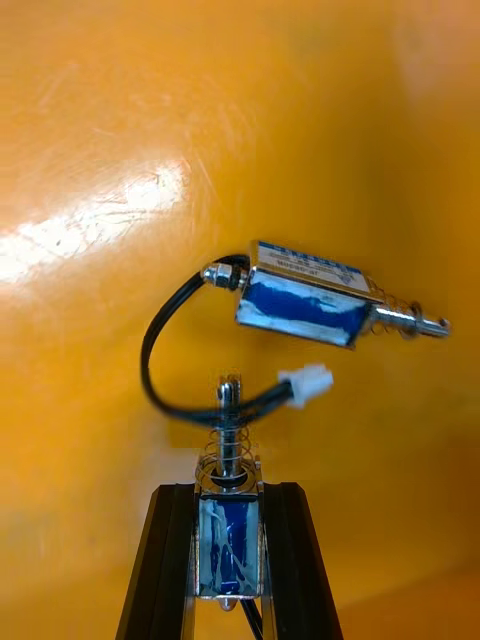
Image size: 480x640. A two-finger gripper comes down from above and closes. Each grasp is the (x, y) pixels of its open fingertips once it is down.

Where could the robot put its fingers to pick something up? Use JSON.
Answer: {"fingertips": [[297, 372], [354, 216]]}

